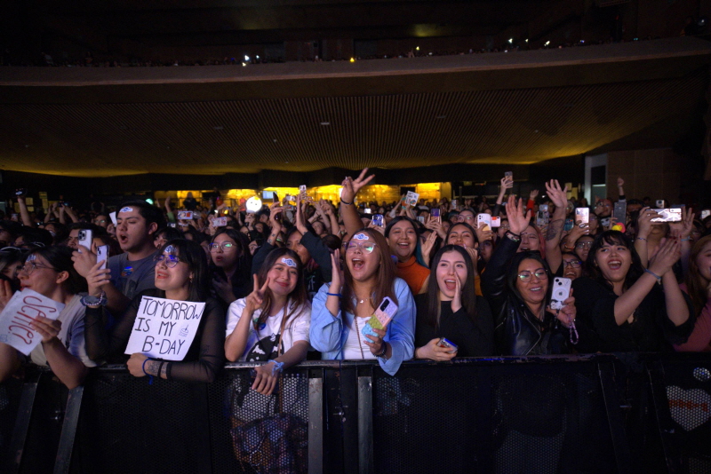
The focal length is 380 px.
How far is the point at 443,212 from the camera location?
11867mm

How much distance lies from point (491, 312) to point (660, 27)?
58.1 ft

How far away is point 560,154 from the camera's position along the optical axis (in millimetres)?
18734

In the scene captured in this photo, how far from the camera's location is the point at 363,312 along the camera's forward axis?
2008 millimetres

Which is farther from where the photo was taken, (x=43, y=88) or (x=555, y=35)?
(x=555, y=35)

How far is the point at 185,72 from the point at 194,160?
6946mm

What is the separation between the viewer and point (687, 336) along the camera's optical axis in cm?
199

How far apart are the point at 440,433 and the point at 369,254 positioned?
2.96 ft

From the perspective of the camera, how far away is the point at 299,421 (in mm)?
1725

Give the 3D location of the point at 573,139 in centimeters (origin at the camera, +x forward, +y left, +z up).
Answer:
(1644, -939, 419)

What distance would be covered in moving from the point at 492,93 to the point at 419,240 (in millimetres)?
11482

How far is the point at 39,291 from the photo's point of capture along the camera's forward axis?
6.38ft

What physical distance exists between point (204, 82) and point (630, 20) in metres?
16.7

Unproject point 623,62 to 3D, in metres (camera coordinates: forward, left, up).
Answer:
(11.46, -8.04, 5.24)

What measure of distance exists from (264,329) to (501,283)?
4.62 feet

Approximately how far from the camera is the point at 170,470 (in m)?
1.74

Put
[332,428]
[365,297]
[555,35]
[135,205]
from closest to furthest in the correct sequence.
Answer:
1. [332,428]
2. [365,297]
3. [135,205]
4. [555,35]

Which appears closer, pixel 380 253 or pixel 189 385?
pixel 189 385

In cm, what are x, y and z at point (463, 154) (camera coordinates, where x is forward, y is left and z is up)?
(1936, -548, 417)

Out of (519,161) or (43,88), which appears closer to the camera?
(43,88)

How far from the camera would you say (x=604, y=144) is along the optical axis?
53.7ft

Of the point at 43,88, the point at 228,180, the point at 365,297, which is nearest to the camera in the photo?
the point at 365,297

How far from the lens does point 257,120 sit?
15125mm
